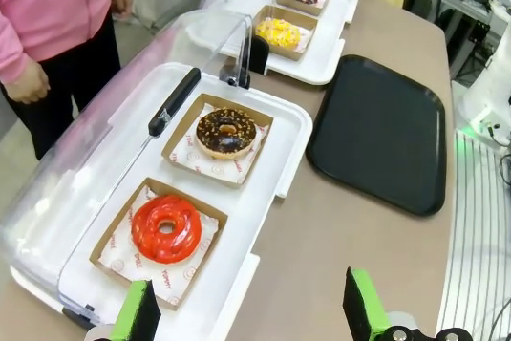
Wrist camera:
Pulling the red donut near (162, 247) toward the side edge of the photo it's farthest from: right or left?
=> right
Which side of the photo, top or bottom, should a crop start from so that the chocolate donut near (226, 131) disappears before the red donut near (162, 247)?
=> top
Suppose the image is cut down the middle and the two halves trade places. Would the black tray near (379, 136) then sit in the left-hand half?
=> yes
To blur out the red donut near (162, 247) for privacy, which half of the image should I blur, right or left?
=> left
